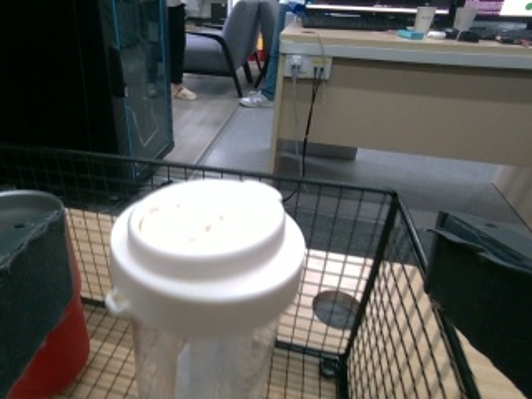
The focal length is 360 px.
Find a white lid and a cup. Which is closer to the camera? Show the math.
White lid: at (208, 245), depth ~ 13.5 cm
Cup: at (424, 17), depth ~ 145.2 cm
Depths: 13.5 < 145.2
Answer: white lid
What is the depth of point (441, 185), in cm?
189.6
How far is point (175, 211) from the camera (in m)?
0.153
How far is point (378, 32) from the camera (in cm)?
145.7
